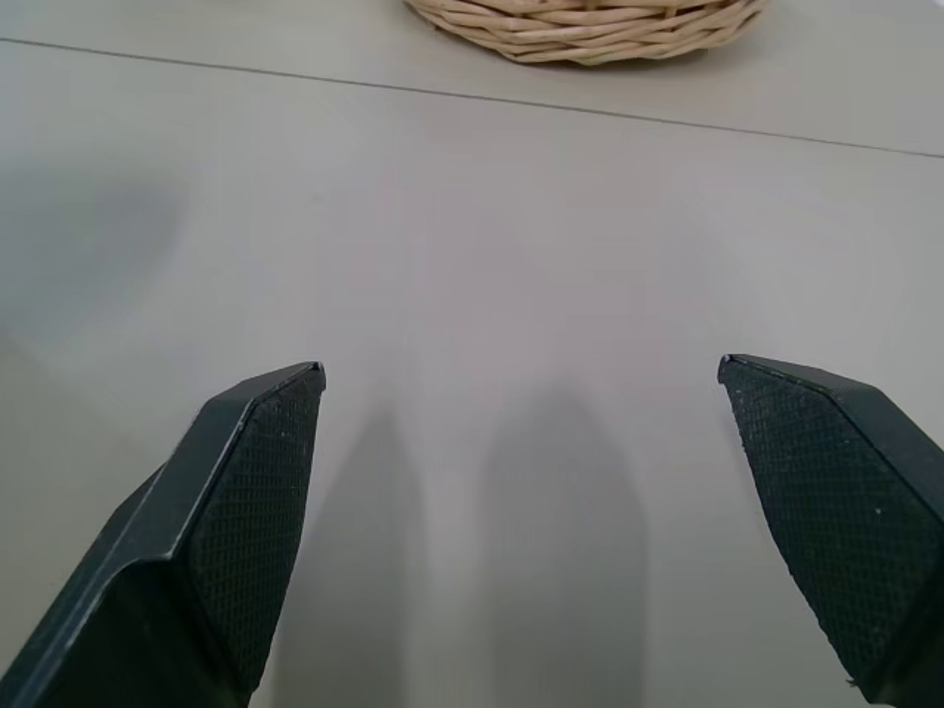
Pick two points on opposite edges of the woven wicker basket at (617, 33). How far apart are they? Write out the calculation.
Actual size ≈ 12.5 cm
Endpoints: (449, 33), (742, 33)
Apparent size = 742 - 449 = 293 px
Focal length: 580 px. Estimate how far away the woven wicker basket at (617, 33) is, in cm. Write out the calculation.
Distance = focal length × actual size / apparent size = 580 × 12.5 / 293 = 24.7 cm
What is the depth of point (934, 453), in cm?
6.4
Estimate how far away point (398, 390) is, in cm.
12.9
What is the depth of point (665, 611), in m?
0.101
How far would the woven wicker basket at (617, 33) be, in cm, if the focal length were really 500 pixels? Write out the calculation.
Distance = focal length × actual size / apparent size = 500 × 12.5 / 293 = 21.3 cm
